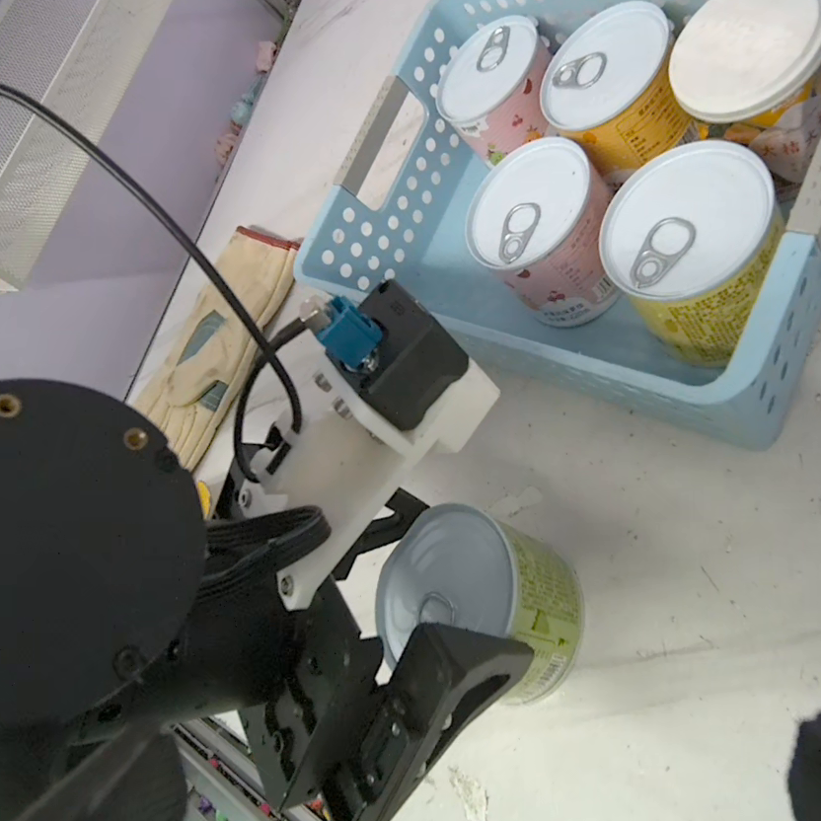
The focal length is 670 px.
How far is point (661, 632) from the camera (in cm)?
28.9
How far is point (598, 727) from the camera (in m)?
0.289
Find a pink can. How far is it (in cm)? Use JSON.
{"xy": [533, 225], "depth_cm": 33.9}
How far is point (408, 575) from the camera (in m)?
0.304
